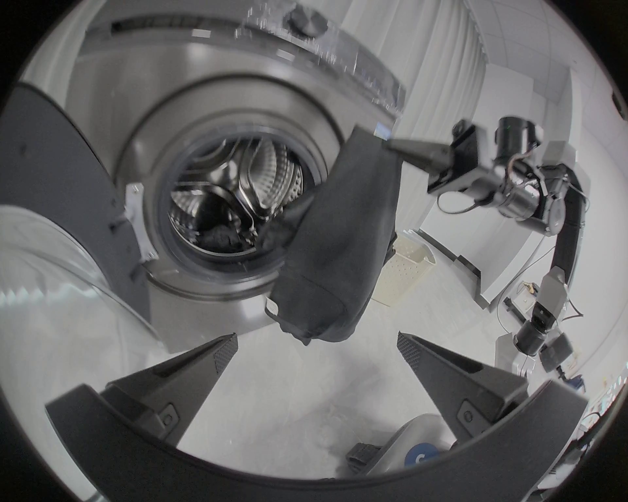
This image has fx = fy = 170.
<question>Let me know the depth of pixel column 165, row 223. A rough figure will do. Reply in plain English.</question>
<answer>Approximately 21 centimeters.</answer>
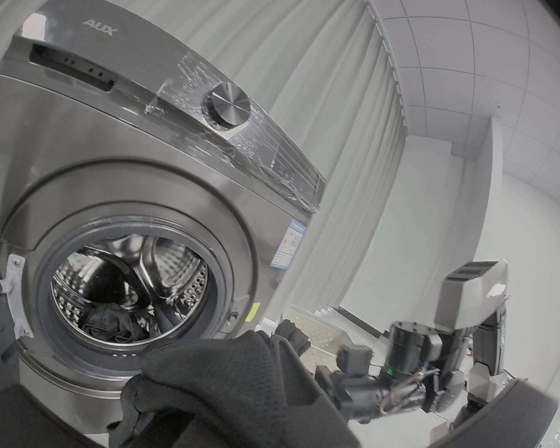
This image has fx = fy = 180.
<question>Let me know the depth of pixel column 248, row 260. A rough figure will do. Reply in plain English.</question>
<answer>Approximately 34 centimeters.</answer>
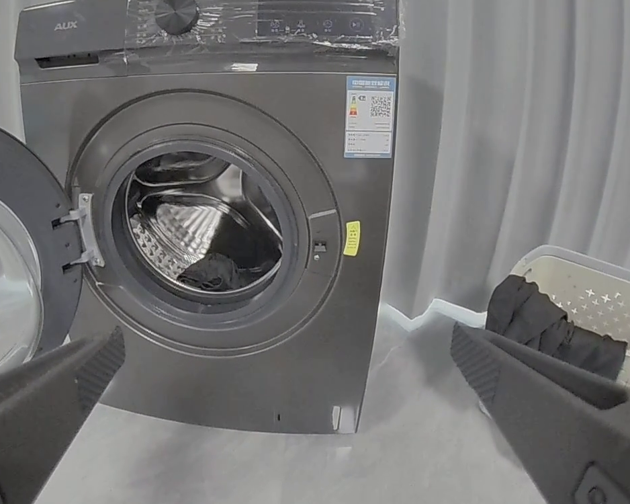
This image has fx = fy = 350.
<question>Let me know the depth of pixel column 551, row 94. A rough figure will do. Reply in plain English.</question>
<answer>Approximately 81 centimeters.</answer>
